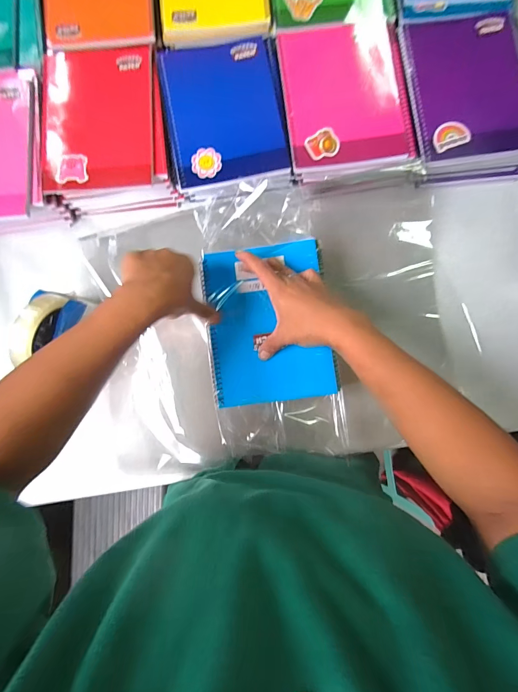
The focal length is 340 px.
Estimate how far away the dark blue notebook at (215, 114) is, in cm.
45.1
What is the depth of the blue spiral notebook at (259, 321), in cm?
42.7
